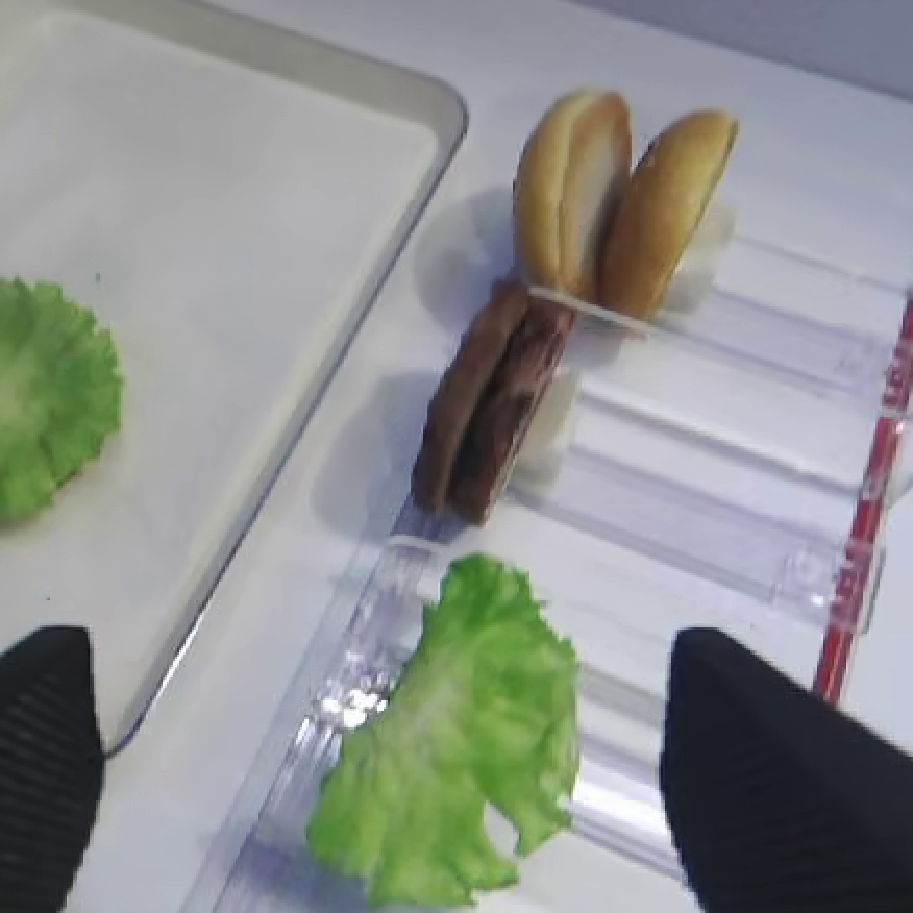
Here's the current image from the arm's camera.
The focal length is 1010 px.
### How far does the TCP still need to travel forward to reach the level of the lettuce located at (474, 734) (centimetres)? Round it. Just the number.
15

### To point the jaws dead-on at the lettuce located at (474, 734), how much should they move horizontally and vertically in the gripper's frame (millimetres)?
27 to the right, 118 down

